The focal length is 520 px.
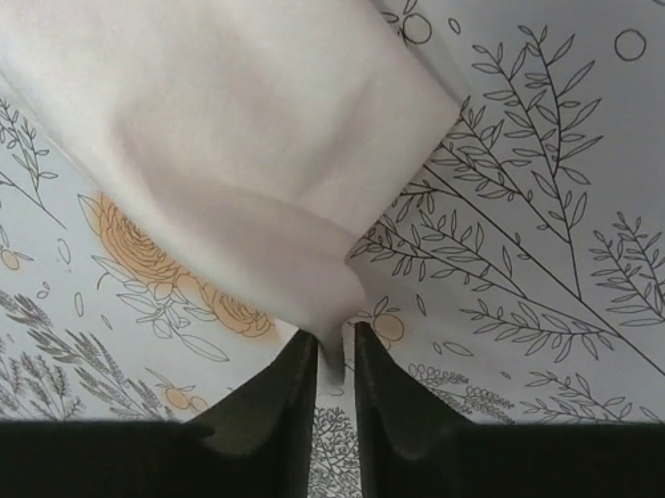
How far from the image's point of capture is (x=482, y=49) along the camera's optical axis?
11.8 centimetres

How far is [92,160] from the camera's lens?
0.140 metres

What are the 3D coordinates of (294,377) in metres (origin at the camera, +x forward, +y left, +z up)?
(0.104, 0.008, -0.026)

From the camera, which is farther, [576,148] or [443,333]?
[443,333]

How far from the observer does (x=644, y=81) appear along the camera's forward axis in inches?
4.32

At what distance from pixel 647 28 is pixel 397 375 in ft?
0.284

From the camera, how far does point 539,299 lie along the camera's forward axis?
140 mm

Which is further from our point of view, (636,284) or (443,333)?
(443,333)

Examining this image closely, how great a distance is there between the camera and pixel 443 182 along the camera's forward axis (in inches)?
5.33

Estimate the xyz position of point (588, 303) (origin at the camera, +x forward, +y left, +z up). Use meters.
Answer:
(0.136, -0.068, -0.014)

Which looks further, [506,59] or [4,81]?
[4,81]

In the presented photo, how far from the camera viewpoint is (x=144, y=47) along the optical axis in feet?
0.426

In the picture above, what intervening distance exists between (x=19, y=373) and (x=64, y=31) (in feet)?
0.616

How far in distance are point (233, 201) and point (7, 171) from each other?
10.9 cm

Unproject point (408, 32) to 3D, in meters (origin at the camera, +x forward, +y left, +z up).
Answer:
(0.122, -0.018, 0.050)

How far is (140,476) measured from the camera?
0.037 meters

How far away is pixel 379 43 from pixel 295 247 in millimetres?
54

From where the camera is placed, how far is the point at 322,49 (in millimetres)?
120

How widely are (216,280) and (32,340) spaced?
0.146 m

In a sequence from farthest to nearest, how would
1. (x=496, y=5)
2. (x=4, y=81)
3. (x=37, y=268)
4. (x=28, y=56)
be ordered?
(x=37, y=268), (x=4, y=81), (x=28, y=56), (x=496, y=5)

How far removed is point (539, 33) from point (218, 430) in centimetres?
10.2

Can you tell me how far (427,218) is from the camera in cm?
14.1

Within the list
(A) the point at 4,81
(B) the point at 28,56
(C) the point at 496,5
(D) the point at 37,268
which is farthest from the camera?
(D) the point at 37,268
